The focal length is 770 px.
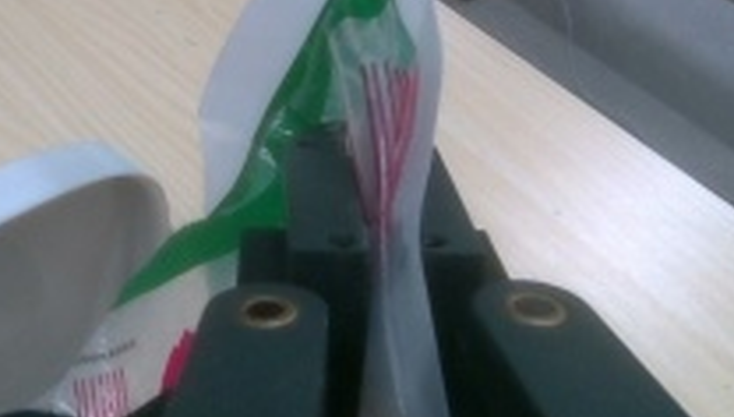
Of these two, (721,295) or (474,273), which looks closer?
(474,273)

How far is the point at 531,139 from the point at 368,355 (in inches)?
17.02

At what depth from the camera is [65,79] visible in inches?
15.73

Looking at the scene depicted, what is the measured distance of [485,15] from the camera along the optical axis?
6.467ft

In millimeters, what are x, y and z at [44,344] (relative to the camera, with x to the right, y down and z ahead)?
(-70, 29, 163)

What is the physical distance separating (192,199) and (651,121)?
167.4 centimetres

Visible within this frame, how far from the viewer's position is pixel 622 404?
0.061 metres

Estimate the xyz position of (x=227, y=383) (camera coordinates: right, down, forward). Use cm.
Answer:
(-1.1, 1.4, 6.1)

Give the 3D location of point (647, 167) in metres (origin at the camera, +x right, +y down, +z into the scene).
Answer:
(0.179, -0.028, 0.516)

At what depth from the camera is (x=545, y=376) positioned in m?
0.064

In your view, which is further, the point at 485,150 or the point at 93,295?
the point at 485,150

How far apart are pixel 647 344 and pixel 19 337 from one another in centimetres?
33.2

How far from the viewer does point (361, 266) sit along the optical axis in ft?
0.270

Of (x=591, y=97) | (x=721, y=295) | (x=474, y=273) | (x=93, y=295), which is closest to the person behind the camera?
(x=474, y=273)

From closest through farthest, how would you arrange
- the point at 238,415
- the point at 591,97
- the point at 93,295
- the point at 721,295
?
the point at 238,415
the point at 93,295
the point at 721,295
the point at 591,97

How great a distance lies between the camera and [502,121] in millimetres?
501

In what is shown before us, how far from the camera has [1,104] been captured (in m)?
0.373

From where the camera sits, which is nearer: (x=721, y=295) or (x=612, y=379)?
(x=612, y=379)

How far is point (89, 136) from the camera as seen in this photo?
0.379m

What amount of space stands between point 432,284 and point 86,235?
0.083 meters

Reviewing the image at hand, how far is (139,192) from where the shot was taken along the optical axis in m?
0.137

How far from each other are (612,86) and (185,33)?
5.345 ft

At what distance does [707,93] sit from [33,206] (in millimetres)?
2146
